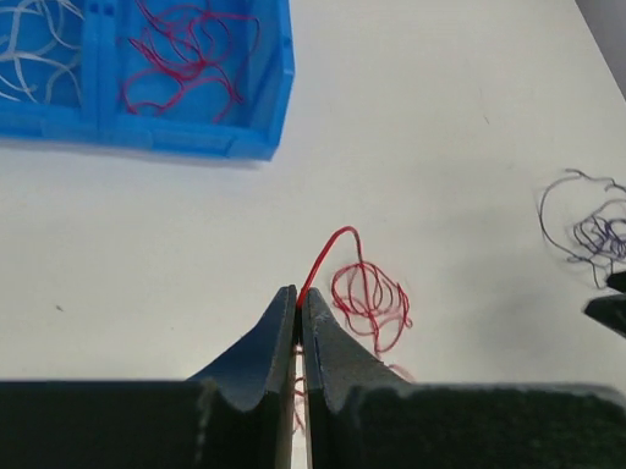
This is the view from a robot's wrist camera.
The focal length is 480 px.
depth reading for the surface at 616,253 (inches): 24.3
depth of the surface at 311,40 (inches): 22.3
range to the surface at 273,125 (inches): 16.6
